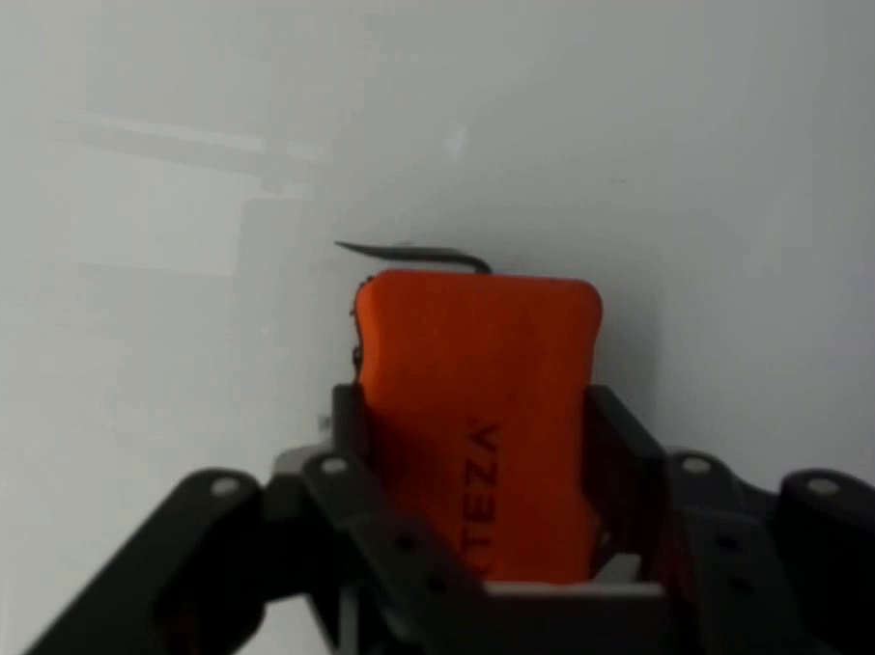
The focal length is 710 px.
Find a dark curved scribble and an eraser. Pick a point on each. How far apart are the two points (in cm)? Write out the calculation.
Dark curved scribble: pixel (415, 253), depth ≈ 18.5 cm
Eraser: pixel (483, 332), depth ≈ 15.8 cm
Difference across the image ≈ 2.5 cm
Depth difference = 18.5 - 15.8 = 2.7 cm
Distance = sqrt(difference across the image^2 + depth difference^2) = sqrt(2.5^2 + 2.7^2) = 3.7 cm
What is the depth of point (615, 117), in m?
0.192
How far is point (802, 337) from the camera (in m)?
0.197
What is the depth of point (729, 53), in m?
0.194
